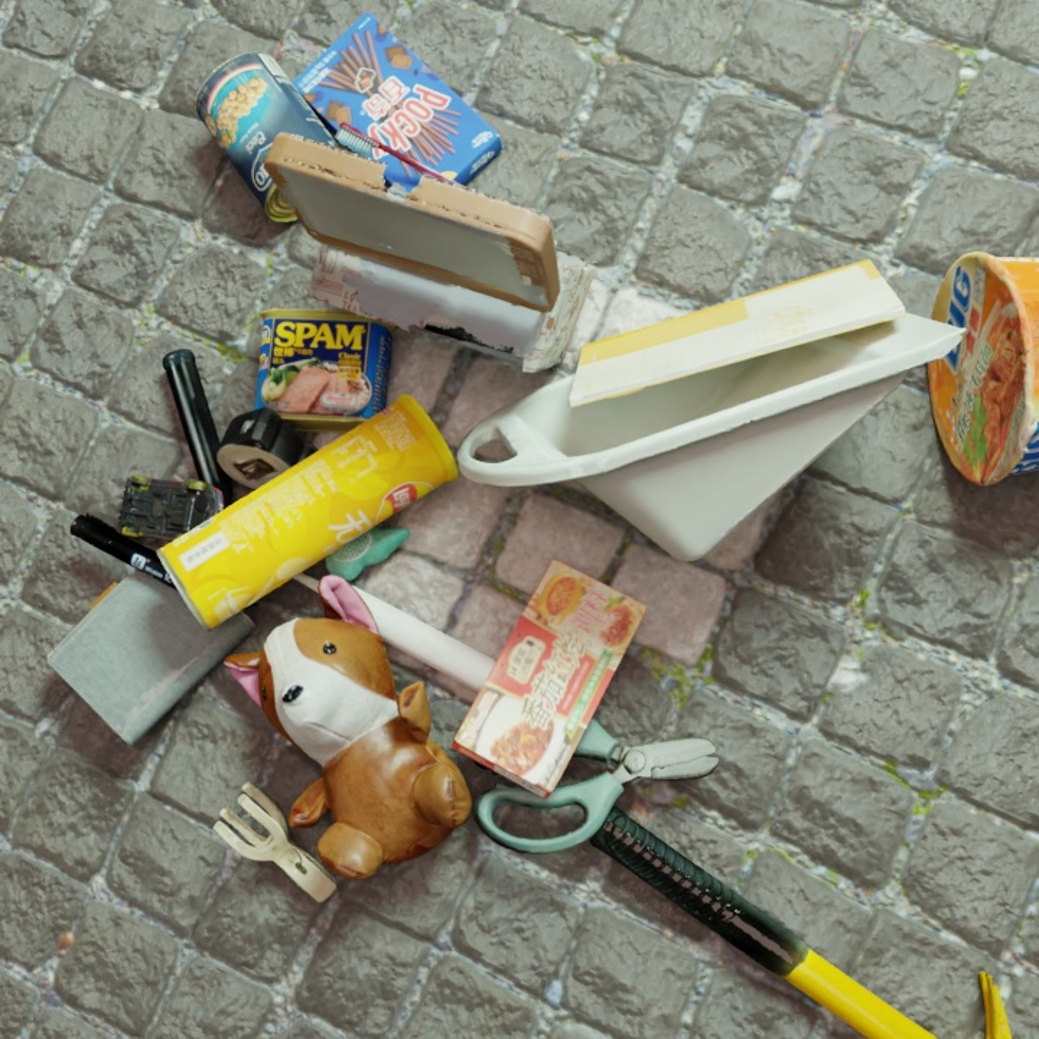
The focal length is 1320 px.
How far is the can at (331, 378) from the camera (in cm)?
99.8
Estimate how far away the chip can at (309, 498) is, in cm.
94.1
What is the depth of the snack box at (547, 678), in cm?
91.9
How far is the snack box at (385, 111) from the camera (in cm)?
103.4
